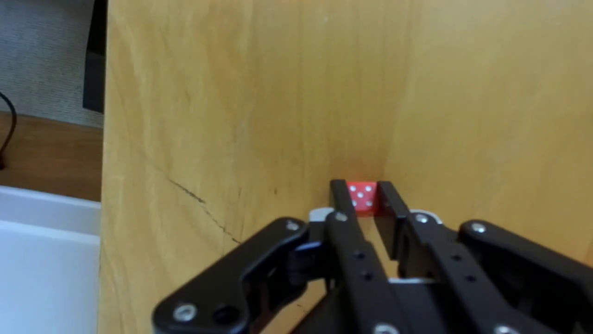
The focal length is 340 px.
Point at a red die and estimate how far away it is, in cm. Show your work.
Position in the image: (363, 189)
Opposite edges: (361, 182), (362, 216)
Size in the image = √((362 - 361)² + (216 - 182)²) = 34 px
Actual size ≈ 1.7 cm
Distance = focal length · actual size / size in the image = 340 · 1.7 / 34 = 17.0 cm
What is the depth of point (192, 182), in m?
0.181
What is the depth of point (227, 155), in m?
0.177
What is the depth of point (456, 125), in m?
0.174
